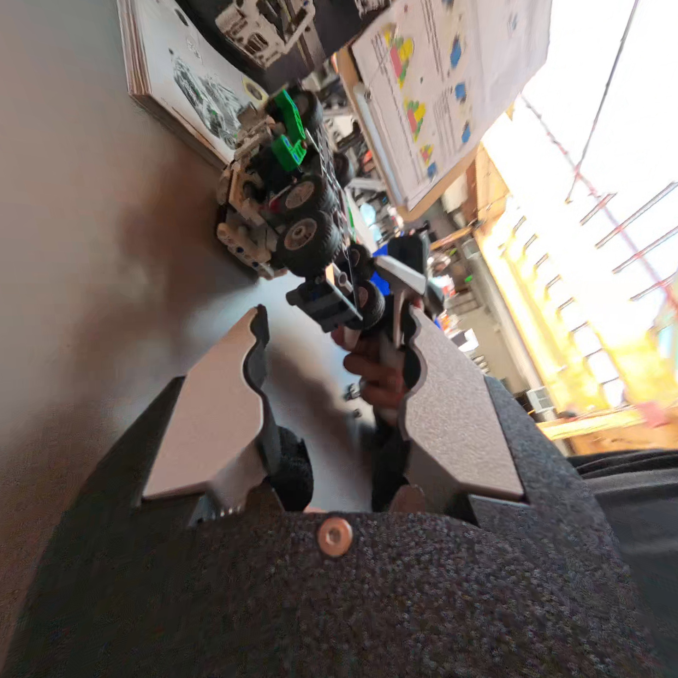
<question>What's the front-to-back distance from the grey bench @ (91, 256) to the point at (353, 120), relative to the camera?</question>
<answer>0.337 m</answer>
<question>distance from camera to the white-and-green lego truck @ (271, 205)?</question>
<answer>0.161 m</answer>
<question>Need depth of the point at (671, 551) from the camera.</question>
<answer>0.207 m</answer>
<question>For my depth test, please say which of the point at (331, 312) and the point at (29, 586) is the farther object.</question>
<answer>The point at (331, 312)</answer>
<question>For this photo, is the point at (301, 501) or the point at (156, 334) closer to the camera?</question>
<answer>The point at (156, 334)</answer>
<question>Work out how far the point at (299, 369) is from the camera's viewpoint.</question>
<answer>0.248 m</answer>
